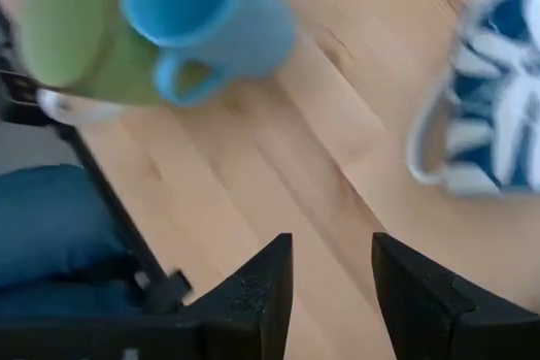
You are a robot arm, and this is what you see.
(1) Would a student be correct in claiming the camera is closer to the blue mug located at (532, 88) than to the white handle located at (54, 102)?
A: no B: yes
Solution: B: yes
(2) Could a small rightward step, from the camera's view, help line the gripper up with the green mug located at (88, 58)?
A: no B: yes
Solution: A: no
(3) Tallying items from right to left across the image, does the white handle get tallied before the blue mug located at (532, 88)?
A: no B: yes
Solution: A: no
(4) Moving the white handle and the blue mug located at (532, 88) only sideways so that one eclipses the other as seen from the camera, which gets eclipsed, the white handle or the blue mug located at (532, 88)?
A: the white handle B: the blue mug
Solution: A: the white handle
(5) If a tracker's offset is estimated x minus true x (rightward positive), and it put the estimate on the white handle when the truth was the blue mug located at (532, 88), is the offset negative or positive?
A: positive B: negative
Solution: B: negative
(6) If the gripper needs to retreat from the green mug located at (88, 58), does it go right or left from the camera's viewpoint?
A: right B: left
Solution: A: right
